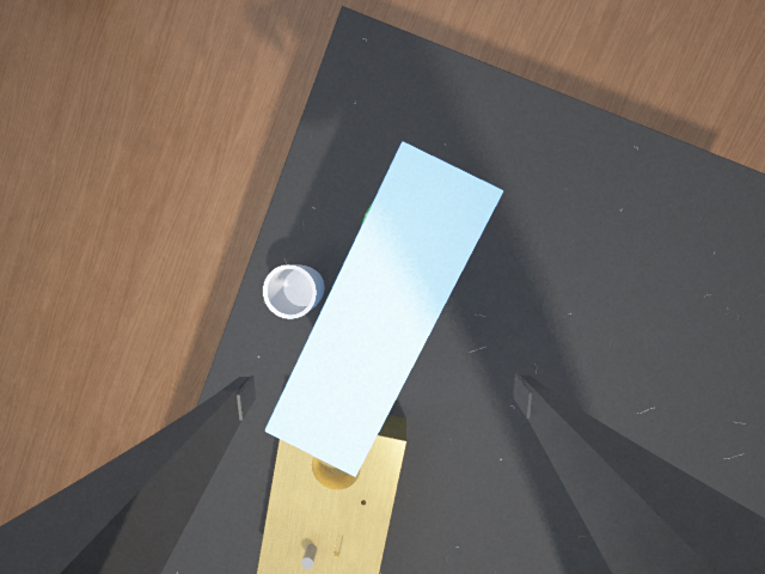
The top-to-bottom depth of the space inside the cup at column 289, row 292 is 1.7 inches.
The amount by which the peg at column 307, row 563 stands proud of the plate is 0.7 inches.
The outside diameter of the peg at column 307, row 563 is 0.5 inches.
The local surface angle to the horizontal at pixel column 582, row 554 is 0 degrees.
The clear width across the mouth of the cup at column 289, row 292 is 1.8 inches.
